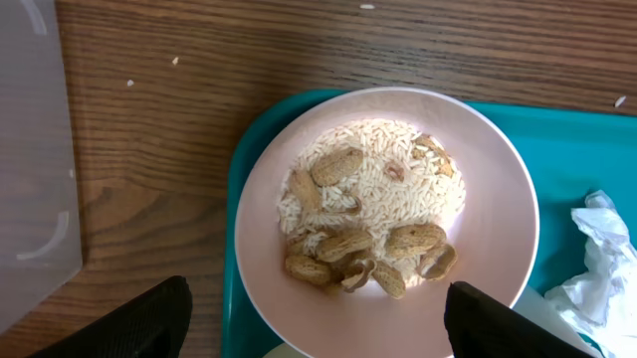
If the teal tray at (575, 145) were pushed a little toward the left edge of the frame, would it get farther from the centre?
no
Would the test x > width / 2 evaluate to true for the teal tray at (575, 145)?
yes
